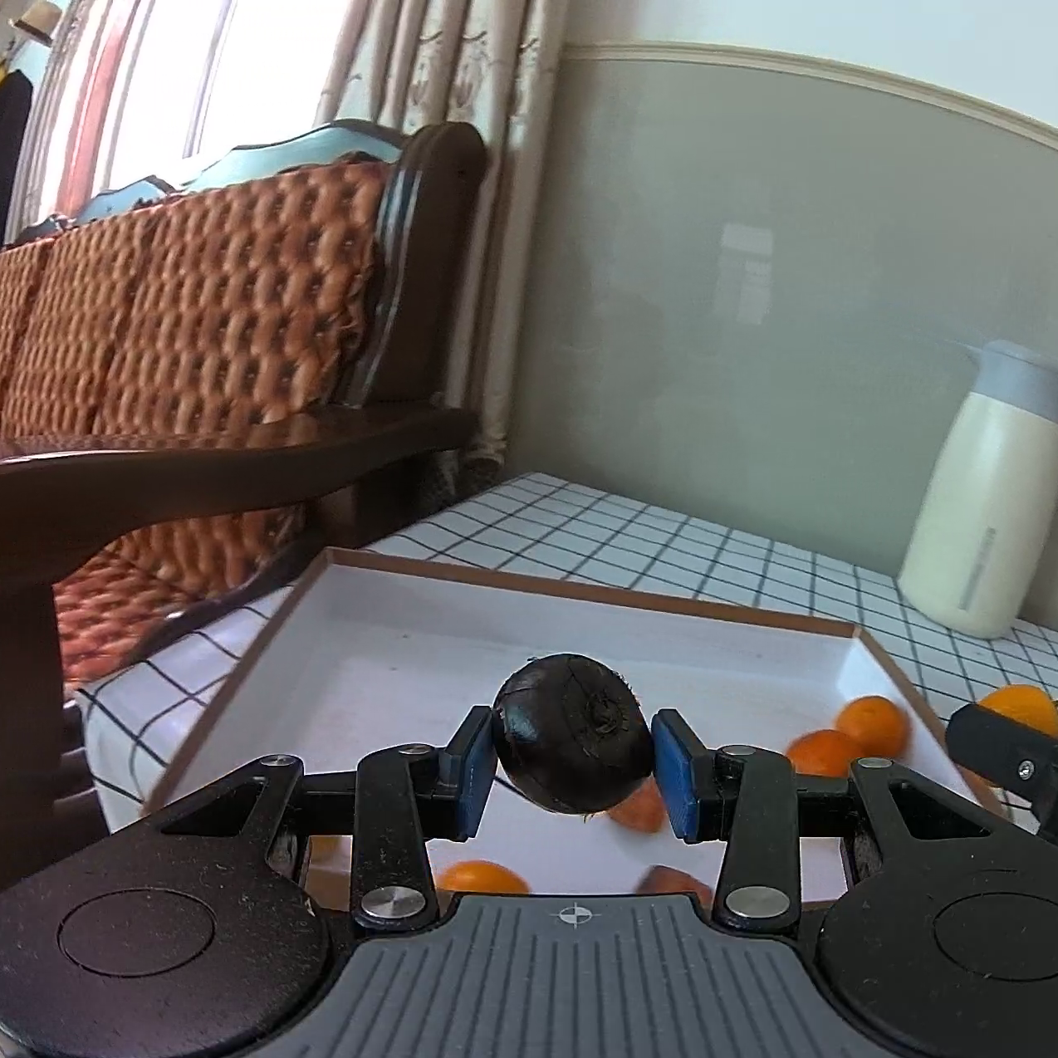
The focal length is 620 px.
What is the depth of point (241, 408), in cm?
59.6
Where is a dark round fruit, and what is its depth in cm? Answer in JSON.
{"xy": [574, 744], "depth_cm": 13.2}
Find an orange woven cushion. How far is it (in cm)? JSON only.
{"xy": [108, 604], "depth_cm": 56.3}
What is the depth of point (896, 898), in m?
0.057
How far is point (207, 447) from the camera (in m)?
0.364
